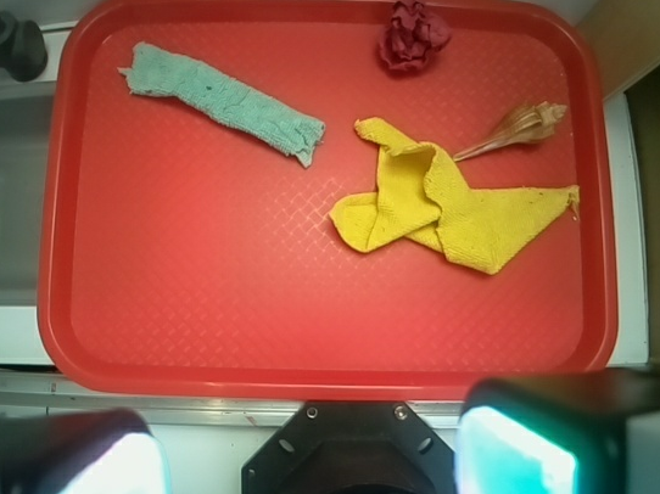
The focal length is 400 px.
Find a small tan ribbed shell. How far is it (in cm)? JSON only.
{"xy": [519, 125], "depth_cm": 27.8}
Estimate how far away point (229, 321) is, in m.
0.29
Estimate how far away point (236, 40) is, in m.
0.30
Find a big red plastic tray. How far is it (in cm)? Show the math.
Pixel: (190, 301)
Edges: (46, 199), (610, 199)
Span in the image = 610 − 46 = 564 px
Physical span ≈ 41.0 cm
Depth = focal length × physical span ÷ span in the image = 400 × 41.0 ÷ 564 = 29.1 cm
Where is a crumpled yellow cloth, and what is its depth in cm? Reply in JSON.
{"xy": [457, 205], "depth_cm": 27.6}
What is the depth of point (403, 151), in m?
0.28
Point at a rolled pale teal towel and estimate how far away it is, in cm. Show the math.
Pixel: (222, 102)
Edges: (213, 119), (232, 76)
Span in the image = √((232 − 213)² + (119 − 76)²) = 47 px
Physical span ≈ 3.6 cm
Depth = focal length × physical span ÷ span in the image = 400 × 3.6 ÷ 47 = 30.6 cm
